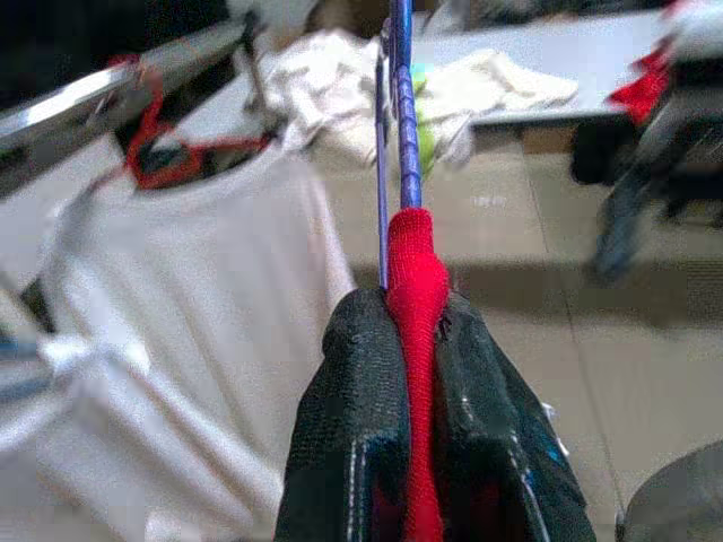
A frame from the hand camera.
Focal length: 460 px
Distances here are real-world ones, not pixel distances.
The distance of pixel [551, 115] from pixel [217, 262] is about 54.6 cm.
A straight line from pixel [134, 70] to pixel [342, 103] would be 40.8 cm long.
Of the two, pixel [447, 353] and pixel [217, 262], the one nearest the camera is pixel [447, 353].
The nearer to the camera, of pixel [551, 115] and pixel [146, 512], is pixel [146, 512].
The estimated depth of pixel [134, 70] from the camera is 49.0 cm.
